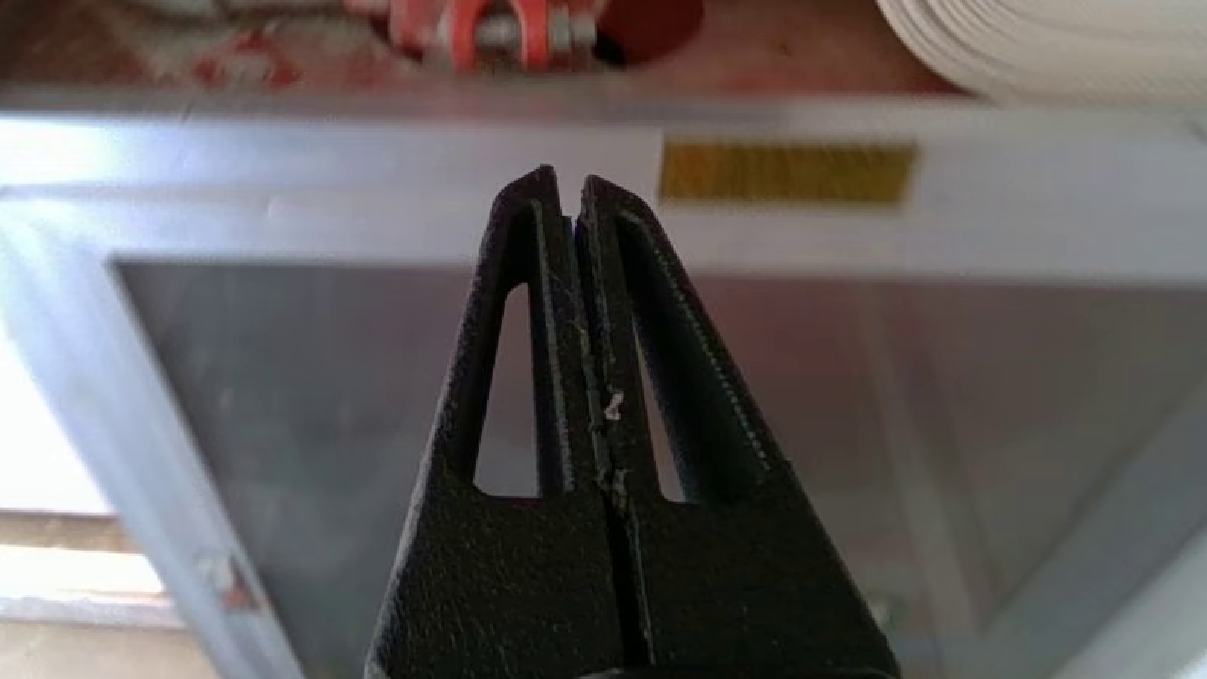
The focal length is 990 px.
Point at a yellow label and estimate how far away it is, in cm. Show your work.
Pixel: (716, 171)
Edges: (661, 173), (911, 175)
Size in pixels = sqrt((911 - 661)^2 + (175 - 173)^2) = 250 px
Actual size: about 8.7 cm
Distance from the camera = focal length * actual size / size in pixels = 990 * 8.7 / 250 = 34.5 cm
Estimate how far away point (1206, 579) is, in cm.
54.4
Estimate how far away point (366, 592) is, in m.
0.648
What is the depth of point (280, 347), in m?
0.455
